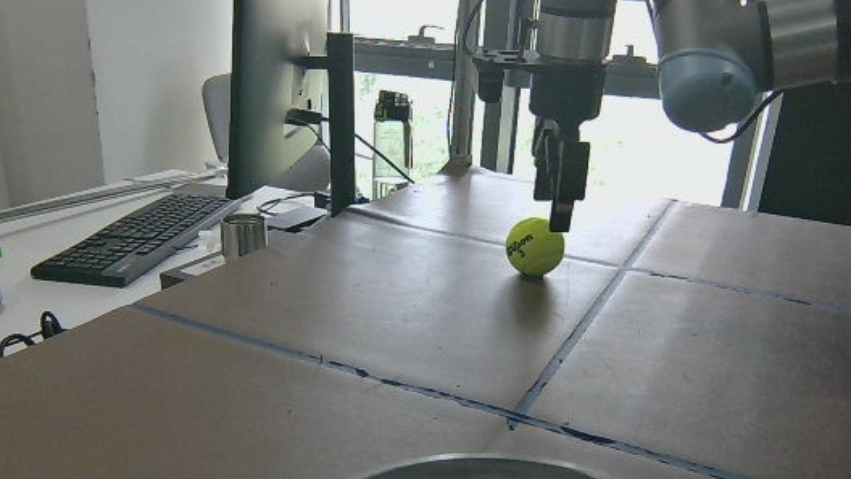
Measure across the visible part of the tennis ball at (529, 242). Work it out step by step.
True size: about 6.4 cm
Opposite edges: (513, 228), (555, 266)
Apparent size = sqrt((555 - 513)^2 + (266 - 228)^2) = 57 px
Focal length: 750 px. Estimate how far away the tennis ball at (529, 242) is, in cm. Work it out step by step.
Distance from the camera = focal length * true size / apparent size = 750 * 6.4 / 57 = 84.2 cm
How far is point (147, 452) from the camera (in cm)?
50.7
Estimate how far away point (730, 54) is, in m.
0.634
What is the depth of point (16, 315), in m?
0.921
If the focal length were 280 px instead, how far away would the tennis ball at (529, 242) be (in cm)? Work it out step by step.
Distance from the camera = focal length * true size / apparent size = 280 * 6.4 / 57 = 31.4 cm
